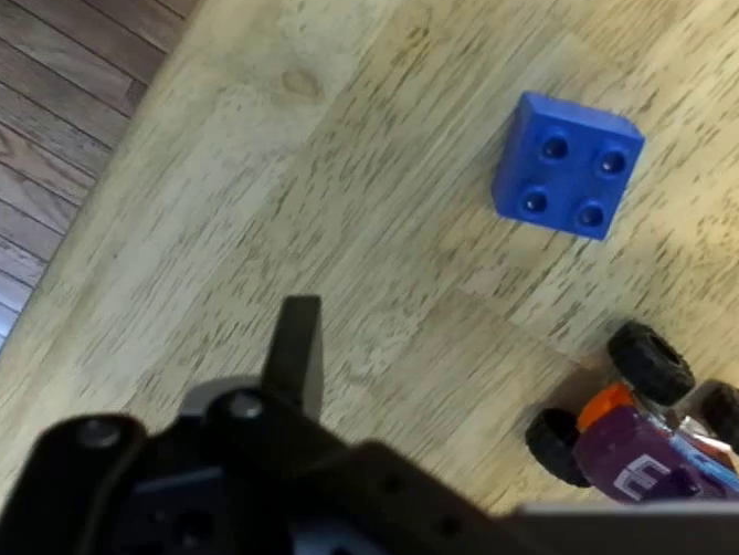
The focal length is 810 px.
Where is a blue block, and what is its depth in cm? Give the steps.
Position in the image: (574, 143)
Opposite edges: (504, 150), (626, 184)
Size in pixels = sqrt((626 - 504)^2 + (184 - 150)^2) = 127 px
True size: about 3.4 cm
Distance = focal length * true size / size in pixels = 810 * 3.4 / 127 = 21.7 cm
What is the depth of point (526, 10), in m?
0.219
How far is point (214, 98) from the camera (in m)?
0.235
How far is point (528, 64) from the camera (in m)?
0.226
